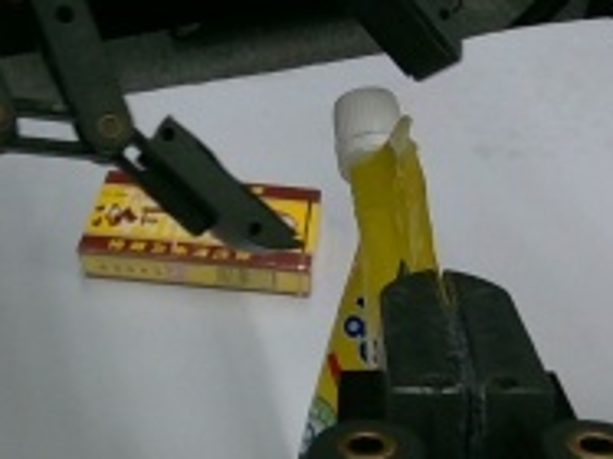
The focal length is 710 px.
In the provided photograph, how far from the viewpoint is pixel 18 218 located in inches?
16.43

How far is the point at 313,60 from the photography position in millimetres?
1574

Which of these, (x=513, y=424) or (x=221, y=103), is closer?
(x=513, y=424)

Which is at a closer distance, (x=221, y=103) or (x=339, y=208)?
(x=339, y=208)

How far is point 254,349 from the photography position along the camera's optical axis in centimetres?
35.8

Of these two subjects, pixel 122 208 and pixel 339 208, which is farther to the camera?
pixel 339 208

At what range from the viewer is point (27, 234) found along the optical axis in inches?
16.08

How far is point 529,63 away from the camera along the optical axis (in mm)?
525

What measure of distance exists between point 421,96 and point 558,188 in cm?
11.8

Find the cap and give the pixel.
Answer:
[365,116]

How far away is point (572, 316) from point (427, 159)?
14.0 centimetres

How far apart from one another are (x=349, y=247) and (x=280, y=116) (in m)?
0.122

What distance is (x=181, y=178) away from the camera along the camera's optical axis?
16.2cm

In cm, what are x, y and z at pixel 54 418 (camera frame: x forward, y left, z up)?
(33.3, 11.5, -8.7)

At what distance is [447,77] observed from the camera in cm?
51.2

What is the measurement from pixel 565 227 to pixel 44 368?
295 millimetres

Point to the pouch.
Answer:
[395,204]

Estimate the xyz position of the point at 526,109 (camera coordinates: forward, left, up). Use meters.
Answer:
(0.488, -0.153, 0.083)

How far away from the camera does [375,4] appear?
0.187 m
